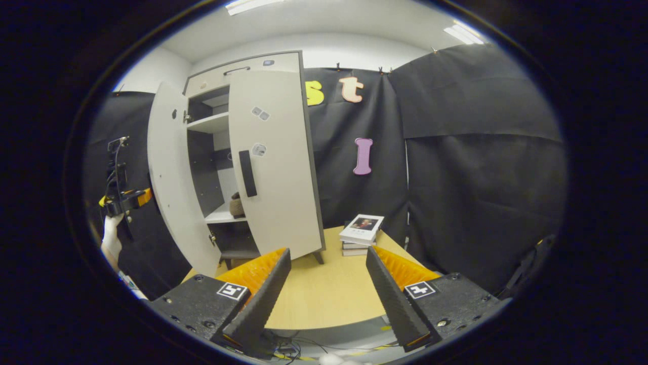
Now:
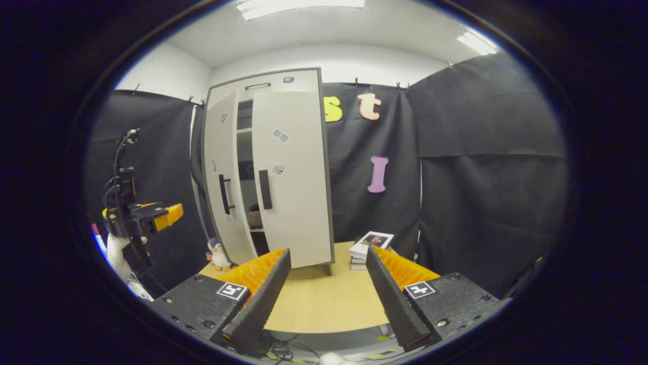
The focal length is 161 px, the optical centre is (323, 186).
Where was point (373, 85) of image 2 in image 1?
[355, 69]
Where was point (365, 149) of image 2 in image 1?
[348, 132]
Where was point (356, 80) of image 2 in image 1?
[338, 65]
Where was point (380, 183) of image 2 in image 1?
[366, 165]
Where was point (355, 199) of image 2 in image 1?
[341, 182]
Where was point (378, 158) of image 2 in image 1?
[362, 139]
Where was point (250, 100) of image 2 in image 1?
[227, 84]
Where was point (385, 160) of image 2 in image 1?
[369, 141]
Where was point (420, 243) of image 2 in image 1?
[410, 225]
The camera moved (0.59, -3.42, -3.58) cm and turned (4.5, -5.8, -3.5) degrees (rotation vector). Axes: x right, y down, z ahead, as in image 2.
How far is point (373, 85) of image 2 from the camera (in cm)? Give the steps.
In image 1: (355, 69)
Lens distortion: too large to triangulate
Depth: about 106.4 cm
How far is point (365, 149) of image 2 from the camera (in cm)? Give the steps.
In image 1: (348, 132)
Lens distortion: too large to triangulate
Depth: about 115.2 cm
